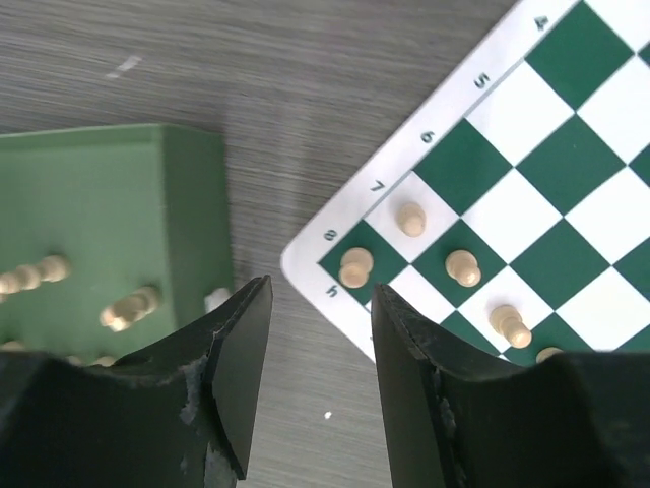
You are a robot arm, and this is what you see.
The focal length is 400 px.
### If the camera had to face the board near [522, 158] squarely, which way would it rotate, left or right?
right

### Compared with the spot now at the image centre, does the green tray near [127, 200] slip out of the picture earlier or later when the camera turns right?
earlier

